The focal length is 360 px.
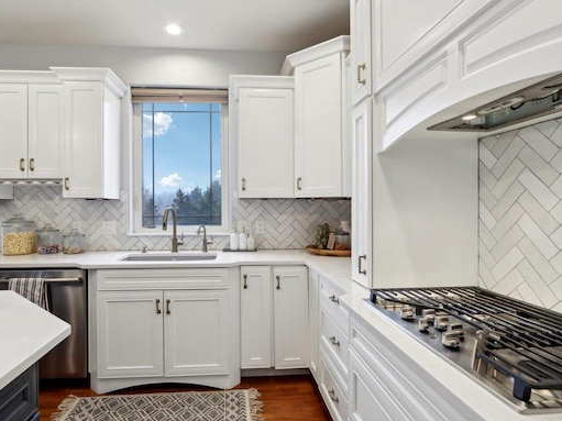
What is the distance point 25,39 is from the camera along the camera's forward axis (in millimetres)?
3014

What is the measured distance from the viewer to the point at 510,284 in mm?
1553

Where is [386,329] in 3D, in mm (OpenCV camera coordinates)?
(350, 397, 1244)

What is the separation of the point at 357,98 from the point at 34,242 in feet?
9.20

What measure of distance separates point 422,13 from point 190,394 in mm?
2542

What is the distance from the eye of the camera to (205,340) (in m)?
2.55

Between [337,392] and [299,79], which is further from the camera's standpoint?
[299,79]

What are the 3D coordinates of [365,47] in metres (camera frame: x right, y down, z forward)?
(0.41, -0.80, 1.82)

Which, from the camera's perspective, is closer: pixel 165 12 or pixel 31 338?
pixel 31 338

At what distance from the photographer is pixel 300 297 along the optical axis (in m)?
2.68

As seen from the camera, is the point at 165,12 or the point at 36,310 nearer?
the point at 36,310

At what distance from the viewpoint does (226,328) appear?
2.57 m

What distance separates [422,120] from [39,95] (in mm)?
2953

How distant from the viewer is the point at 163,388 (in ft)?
8.40

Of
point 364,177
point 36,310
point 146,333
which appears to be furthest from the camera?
point 146,333

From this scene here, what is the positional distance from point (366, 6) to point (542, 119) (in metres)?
0.95

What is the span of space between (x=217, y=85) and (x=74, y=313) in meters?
2.23

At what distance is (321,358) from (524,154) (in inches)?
61.4

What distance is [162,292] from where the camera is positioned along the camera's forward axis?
8.24 feet

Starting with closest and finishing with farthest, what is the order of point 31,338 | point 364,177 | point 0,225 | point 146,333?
point 31,338 → point 364,177 → point 146,333 → point 0,225

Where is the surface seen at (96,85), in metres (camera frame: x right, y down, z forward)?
(-1.48, -1.00, 2.82)

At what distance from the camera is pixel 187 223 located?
3389 millimetres

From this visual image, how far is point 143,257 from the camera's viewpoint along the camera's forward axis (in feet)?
9.73
